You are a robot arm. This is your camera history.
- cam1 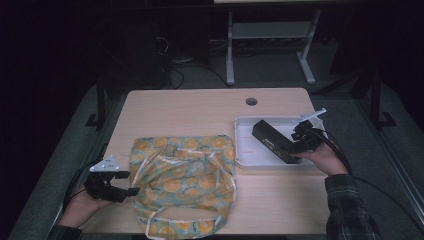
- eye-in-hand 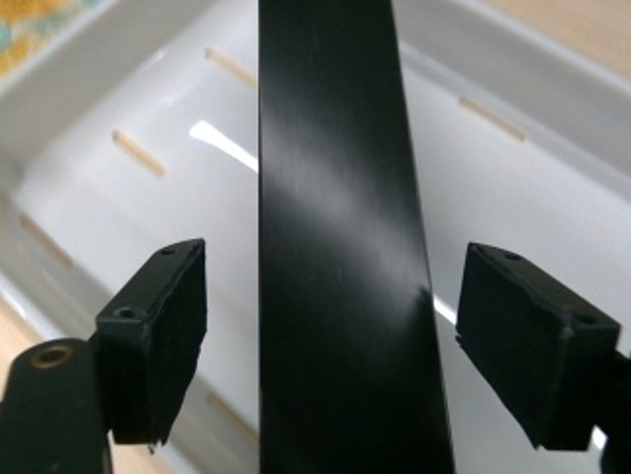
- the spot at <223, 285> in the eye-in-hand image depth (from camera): 17.5 cm
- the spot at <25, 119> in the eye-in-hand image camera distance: 17.7 cm
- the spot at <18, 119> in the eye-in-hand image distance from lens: 17.5 cm
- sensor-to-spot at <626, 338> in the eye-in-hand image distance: 16.9 cm
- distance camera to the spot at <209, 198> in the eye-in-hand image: 18.8 cm
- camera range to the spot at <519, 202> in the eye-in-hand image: 18.8 cm
